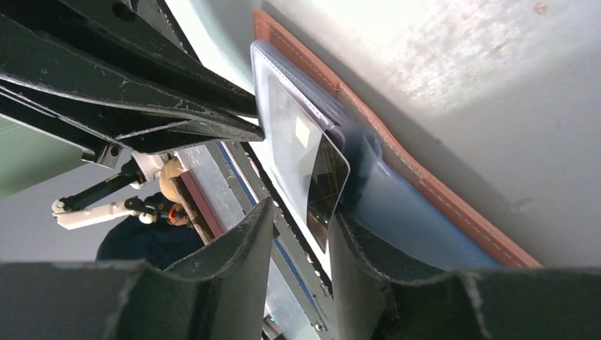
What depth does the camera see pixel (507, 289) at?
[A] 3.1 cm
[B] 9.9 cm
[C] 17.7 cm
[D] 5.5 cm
[A]

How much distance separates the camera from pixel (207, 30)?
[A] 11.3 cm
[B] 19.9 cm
[B]

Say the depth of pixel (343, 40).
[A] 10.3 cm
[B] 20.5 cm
[A]

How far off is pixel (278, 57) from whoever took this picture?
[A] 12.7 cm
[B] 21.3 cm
[A]

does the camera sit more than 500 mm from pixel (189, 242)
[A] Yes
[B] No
[A]

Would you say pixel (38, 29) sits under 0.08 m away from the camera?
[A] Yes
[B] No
[B]

